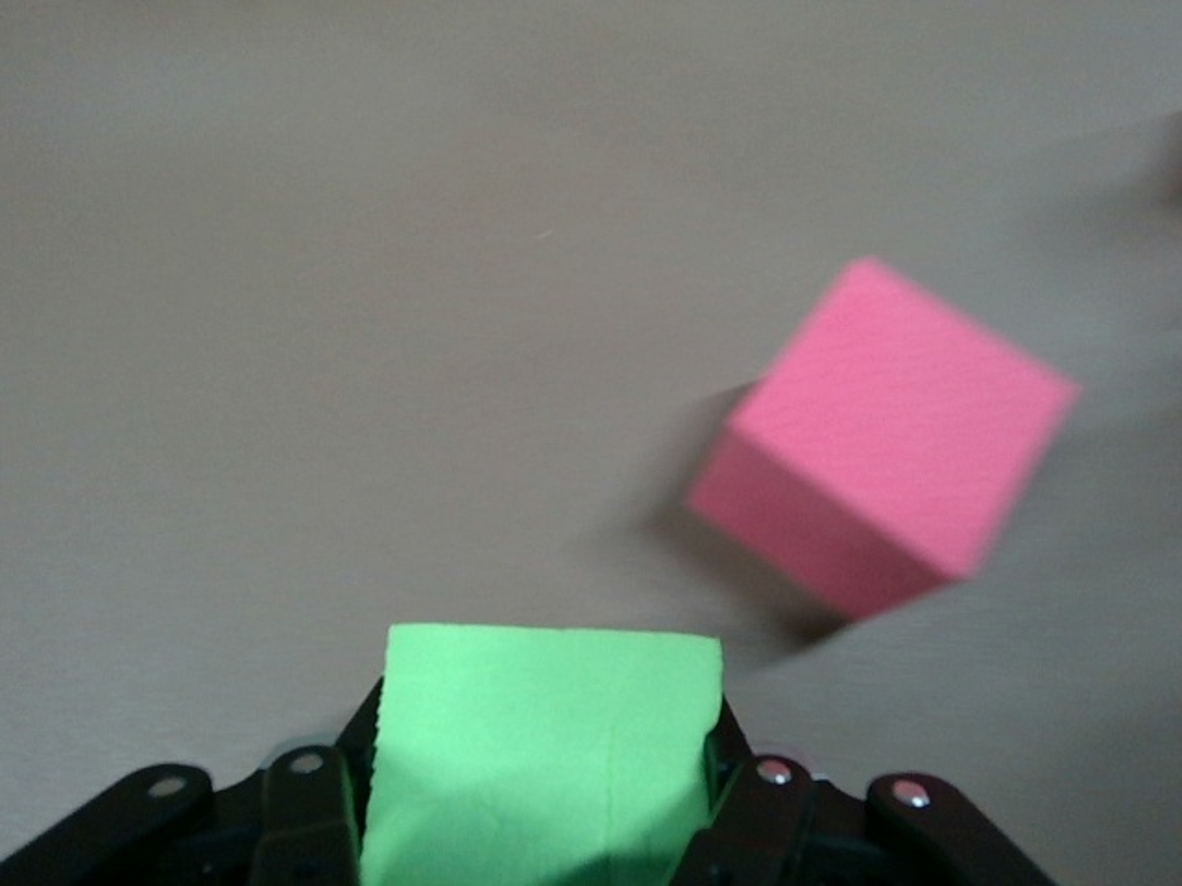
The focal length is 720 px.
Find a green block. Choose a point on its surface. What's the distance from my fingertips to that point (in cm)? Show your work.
Where the fingertips would meet: at (552, 721), depth ≈ 16.4 cm
Green block: at (540, 757), depth ≈ 11.6 cm
Ahead = object depth − fingertip depth = 11.6 − 16.4 = -4.8 cm
Right of the fingertips ≈ 0.1 cm
Down from the fingertips ≈ -1.2 cm
Distance = √(ahead² + right² + down²) = √((-4.8)² + 0.1² + (-1.2)²) = 4.9 cm
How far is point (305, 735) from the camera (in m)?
0.186
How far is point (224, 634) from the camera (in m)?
0.194
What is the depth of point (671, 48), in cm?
28.3
